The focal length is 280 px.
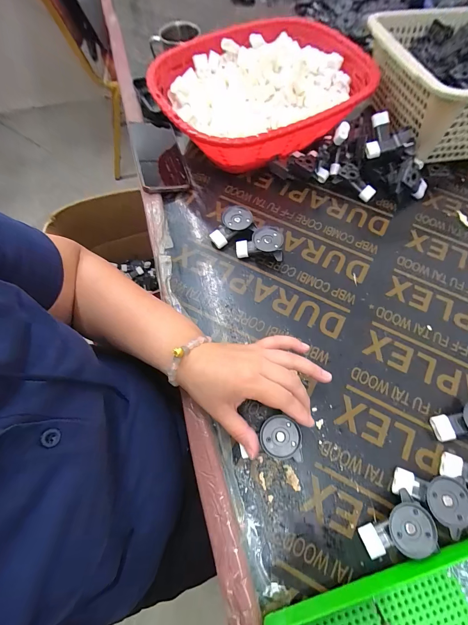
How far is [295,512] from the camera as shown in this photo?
0.270 meters

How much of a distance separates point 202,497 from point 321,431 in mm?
149

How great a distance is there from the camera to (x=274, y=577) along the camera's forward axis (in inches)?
9.63

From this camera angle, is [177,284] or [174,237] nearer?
[177,284]

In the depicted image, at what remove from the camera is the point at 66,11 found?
114.2cm

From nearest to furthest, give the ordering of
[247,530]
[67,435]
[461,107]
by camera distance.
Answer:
[67,435] < [247,530] < [461,107]

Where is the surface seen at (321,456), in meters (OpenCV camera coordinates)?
(0.100, 0.164, 0.292)

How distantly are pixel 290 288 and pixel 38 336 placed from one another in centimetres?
29.3

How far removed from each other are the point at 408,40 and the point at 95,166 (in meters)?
1.525

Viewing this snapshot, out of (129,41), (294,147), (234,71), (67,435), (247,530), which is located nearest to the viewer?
(67,435)

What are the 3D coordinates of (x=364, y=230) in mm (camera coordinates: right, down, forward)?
(209, -127, 435)

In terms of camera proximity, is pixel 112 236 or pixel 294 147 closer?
pixel 294 147

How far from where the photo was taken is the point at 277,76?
53.0 centimetres

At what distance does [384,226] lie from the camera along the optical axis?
0.437m

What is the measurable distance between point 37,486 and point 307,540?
24.8 centimetres

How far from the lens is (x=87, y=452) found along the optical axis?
0.218 meters

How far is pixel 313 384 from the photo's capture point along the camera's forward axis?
1.084 ft

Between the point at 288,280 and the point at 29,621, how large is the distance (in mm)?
384

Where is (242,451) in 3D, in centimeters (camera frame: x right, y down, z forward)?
(1.1, 15.5, 29.2)

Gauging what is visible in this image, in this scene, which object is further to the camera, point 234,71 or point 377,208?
point 234,71

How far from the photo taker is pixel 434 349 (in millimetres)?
341

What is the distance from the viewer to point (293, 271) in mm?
406

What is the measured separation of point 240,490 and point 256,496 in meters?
0.018
